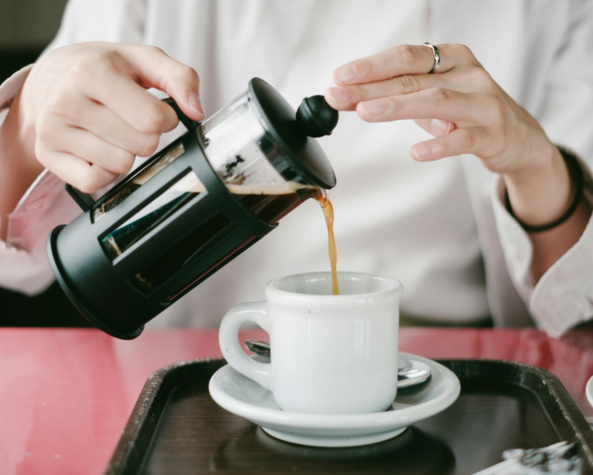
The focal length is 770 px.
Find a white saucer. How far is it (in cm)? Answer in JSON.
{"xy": [337, 424], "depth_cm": 40.2}
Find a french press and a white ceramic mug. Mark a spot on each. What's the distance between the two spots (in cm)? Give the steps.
French press: at (192, 208), depth ≈ 43.2 cm
White ceramic mug: at (324, 341), depth ≈ 42.4 cm
Difference in the image plane ≈ 10.4 cm
Depth difference = 43.2 - 42.4 = 0.8 cm
Straight-line distance = √(difference in the image plane² + depth difference²) = √(10.4² + 0.8²) = 10.4 cm
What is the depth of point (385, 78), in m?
0.486
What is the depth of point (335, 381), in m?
0.425
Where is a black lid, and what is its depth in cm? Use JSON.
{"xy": [292, 136], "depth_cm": 42.2}
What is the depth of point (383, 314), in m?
0.431
